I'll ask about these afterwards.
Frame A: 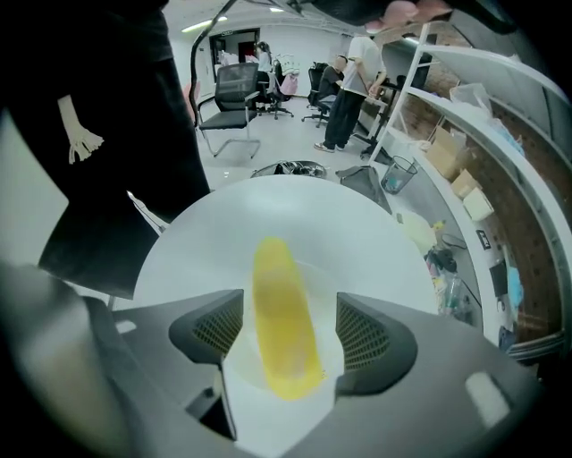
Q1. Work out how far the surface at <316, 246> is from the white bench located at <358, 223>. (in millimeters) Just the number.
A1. 86

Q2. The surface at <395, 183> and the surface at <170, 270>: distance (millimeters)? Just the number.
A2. 1331

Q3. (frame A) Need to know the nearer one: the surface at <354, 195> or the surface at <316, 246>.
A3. surface at <316, 246>

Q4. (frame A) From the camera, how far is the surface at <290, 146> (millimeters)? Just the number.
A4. 1551

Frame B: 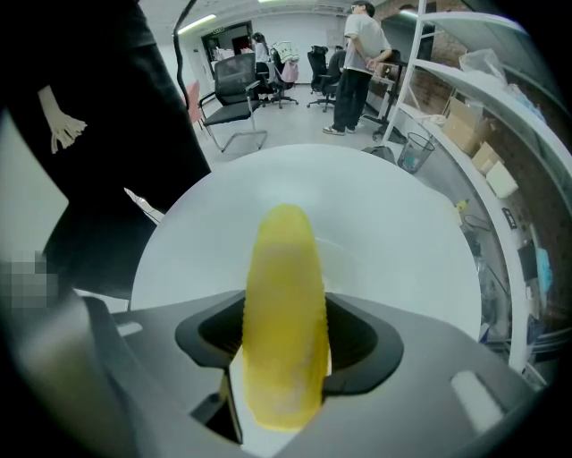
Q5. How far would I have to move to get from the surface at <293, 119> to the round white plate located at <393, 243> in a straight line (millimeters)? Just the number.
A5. 2199

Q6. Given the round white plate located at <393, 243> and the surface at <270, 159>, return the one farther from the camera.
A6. surface at <270, 159>

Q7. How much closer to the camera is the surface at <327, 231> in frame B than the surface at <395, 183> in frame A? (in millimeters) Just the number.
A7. 734

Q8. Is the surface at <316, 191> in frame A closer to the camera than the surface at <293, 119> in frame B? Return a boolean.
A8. true

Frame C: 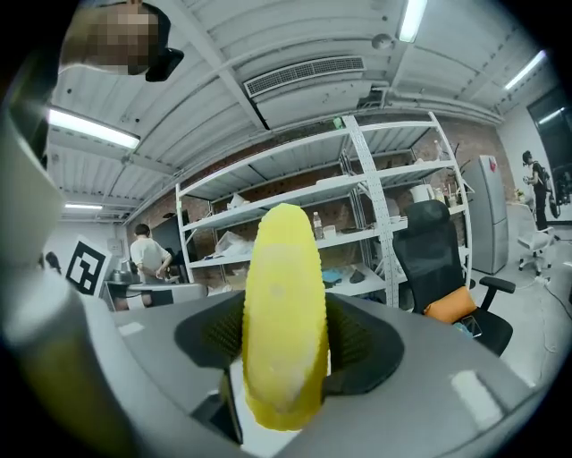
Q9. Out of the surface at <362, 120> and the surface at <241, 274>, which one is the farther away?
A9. surface at <362, 120>

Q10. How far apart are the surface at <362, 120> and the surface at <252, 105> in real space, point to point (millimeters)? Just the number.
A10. 1396

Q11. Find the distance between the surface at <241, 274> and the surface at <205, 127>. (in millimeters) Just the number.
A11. 2001

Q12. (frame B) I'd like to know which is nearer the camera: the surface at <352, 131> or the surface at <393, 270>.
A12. surface at <393, 270>

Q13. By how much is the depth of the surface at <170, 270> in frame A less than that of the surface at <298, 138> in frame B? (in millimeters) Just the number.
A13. 1225

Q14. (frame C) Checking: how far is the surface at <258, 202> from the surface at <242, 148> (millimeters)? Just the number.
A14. 1261

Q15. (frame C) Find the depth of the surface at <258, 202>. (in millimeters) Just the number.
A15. 1049

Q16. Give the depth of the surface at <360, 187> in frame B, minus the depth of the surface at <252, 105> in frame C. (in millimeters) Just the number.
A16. -1052

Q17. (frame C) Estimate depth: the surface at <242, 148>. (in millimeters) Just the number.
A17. 1751

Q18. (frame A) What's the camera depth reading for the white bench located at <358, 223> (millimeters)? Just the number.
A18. 215

